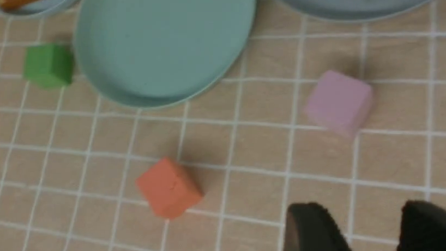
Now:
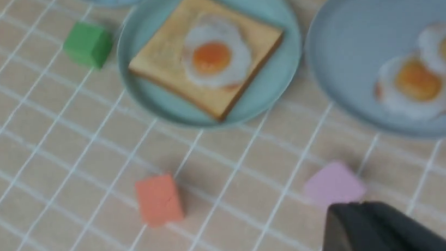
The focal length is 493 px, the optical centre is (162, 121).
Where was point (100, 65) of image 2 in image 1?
[68, 81]
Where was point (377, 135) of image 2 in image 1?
[364, 27]
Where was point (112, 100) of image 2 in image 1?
[92, 110]
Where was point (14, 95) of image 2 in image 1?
[2, 145]
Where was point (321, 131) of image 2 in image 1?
[306, 49]
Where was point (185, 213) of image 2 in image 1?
[200, 192]
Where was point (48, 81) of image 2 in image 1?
[27, 117]
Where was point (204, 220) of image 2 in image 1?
[221, 191]
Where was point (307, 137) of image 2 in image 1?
[295, 62]
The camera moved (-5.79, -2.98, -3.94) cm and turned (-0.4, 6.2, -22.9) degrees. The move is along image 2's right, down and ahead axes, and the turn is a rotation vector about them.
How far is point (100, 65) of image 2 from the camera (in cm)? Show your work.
Match in image 1: (68, 81)
Lens distortion: small
Corrected for the turn = (68, 81) rotated by (0.4, -6.2, 22.9) degrees = (37, 32)
Shift in x = 37 - 100 = -63 px
Pixels from centre = 37 - 162 = -125 px
Depth = (focal length * move right - pixels from centre * move ahead) / shift = (493 * (-5.79) - (-125) * (-3.94)) / (-63) = (-2854.47 - 492.5) / (-63) = -3346.97 / (-63) = 53.1 cm
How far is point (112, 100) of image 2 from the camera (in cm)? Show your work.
Match in image 1: (92, 110)
Lens distortion: small
Corrected for the turn = (92, 110) rotated by (0.4, -6.2, 22.9) degrees = (49, 69)
Shift in x = 49 - 112 = -63 px
Pixels from centre = 49 - 162 = -113 px
Depth = (focal length * move right - pixels from centre * move ahead) / shift = (493 * (-5.79) - (-113) * (-3.94)) / (-63) = (-2854.47 - 445.22) / (-63) = -3299.69 / (-63) = 52.4 cm
